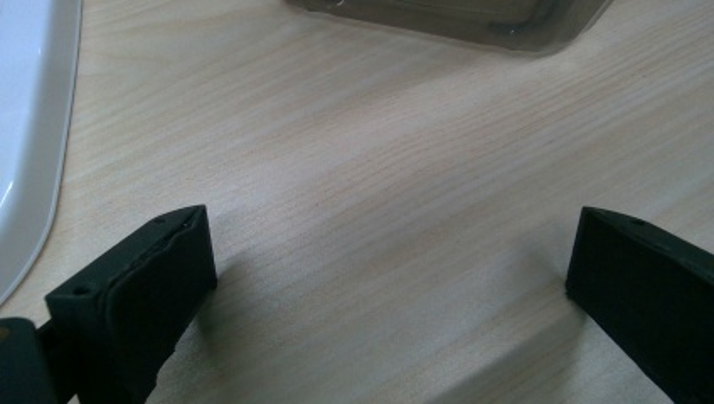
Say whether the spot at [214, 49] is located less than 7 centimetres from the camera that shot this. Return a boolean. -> false
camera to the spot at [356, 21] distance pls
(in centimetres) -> 14.5 centimetres
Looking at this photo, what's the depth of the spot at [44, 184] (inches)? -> 4.5 inches
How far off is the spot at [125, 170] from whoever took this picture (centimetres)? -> 11.8 centimetres
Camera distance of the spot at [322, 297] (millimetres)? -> 101 millimetres
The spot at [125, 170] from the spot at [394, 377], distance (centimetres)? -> 10.4 centimetres
